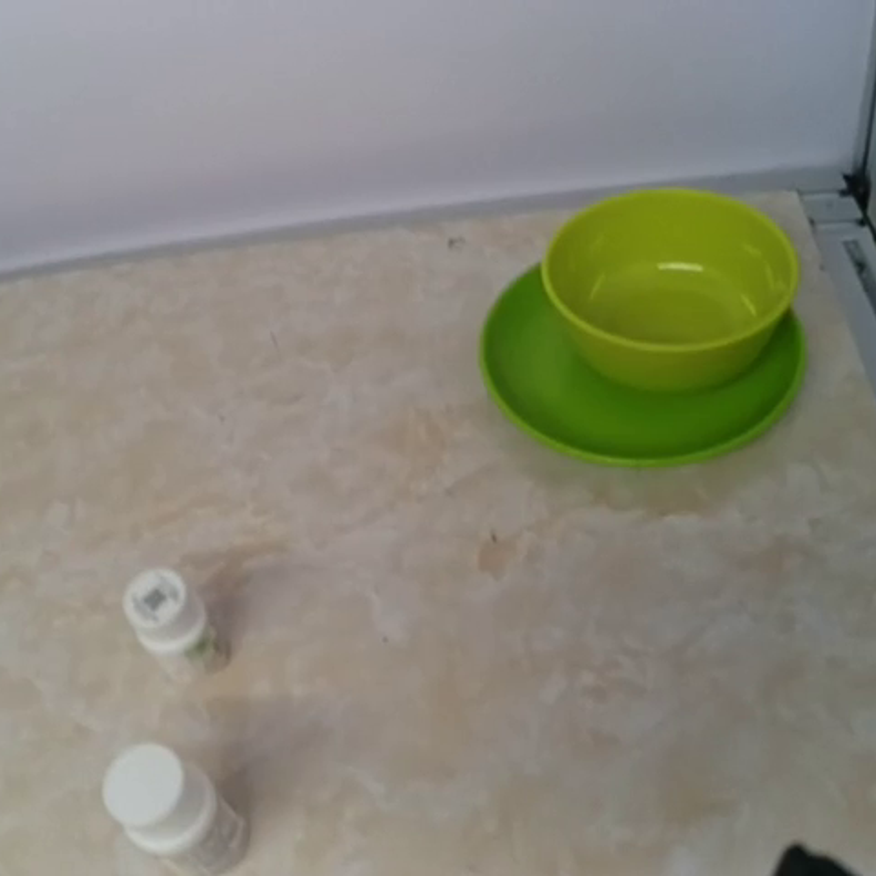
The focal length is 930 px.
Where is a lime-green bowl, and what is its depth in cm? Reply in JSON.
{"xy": [670, 283], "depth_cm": 44.3}
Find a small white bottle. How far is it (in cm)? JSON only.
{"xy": [163, 610], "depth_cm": 34.2}
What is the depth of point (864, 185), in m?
0.502
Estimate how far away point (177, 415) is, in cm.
48.4
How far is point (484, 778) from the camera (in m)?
0.322
